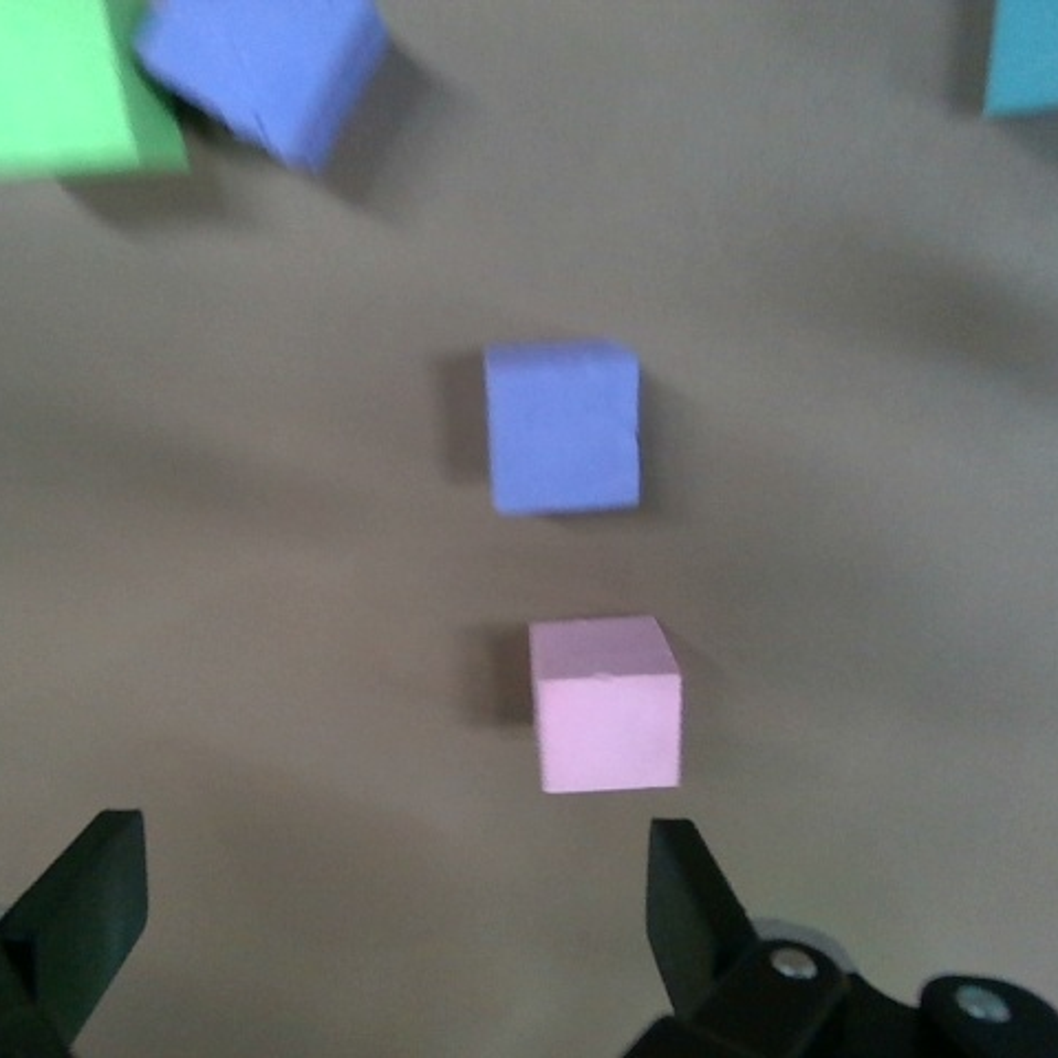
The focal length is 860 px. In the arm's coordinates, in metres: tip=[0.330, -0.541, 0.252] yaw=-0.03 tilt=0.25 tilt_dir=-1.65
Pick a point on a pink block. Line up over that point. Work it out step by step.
Pink block: pixel (605, 673)
Going straight down, the gripper lands at: (435, 490)
Gap right in the picture ≈ 0.073 m
Gap up in the picture ≈ -0.066 m
Picture right, in the arm's axes = (cos(yaw), sin(yaw)) = (cos(-0.03), sin(-0.03)) = (1.000, -0.030)
Picture up, in the arm's axes = (-sin(yaw), cos(yaw)) = (0.030, 1.000)
Move = gap right × picture right + gap up × picture up = 0.073 × (1.000, -0.030) + (-0.066) × (0.030, 1.000) = (0.071, -0.068) m
Goal = tip + move = (0.330, -0.541) + (0.071, -0.068) = (0.401, -0.609) m
Distance to move = √(0.071² + (-0.068)²) = 0.098 m
Lined up before the move (within 0.02 m)? 0.098 ≥ 0.02, so no
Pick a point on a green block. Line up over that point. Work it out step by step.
Green block: pixel (56, 100)
Going straight down, the gripper lands at: (435, 490)
Gap right in the picture ≈ -0.128 m
Gap up in the picture ≈ 0.163 m
Picture right, in the arm's axes = (cos(yaw), sin(yaw)) = (cos(-0.03), sin(-0.03)) = (1.000, -0.030)
Picture up, in the arm's axes = (-sin(yaw), cos(yaw)) = (0.030, 1.000)
Move = gap right × picture right + gap up × picture up = -0.128 × (1.000, -0.030) + 0.163 × (0.030, 1.000) = (-0.123, 0.167) m
Goal = tip + move = (0.330, -0.541) + (-0.123, 0.167) = (0.207, -0.374) m
Distance to move = √((-0.123)² + 0.167²) = 0.207 m
Lined up before the move (within 0.02 m)? 0.207 ≥ 0.02, so no
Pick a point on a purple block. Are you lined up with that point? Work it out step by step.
Purple block: pixel (281, 67)
Going straight down, the gripper lands at: (435, 490)
Gap right in the picture ≈ -0.047 m
Gap up in the picture ≈ 0.172 m
Picture right, in the arm's axes = (cos(yaw), sin(yaw)) = (cos(-0.03), sin(-0.03)) = (1.000, -0.030)
Picture up, in the arm's axes = (-sin(yaw), cos(yaw)) = (0.030, 1.000)
Move = gap right × picture right + gap up × picture up = -0.047 × (1.000, -0.030) + 0.172 × (0.030, 1.000) = (-0.042, 0.173) m
Goal = tip + move = (0.330, -0.541) + (-0.042, 0.173) = (0.288, -0.368) m
Distance to move = √((-0.042)² + 0.173²) = 0.178 m
Lined up (within 0.02 m)? 0.178 ≥ 0.02, so no
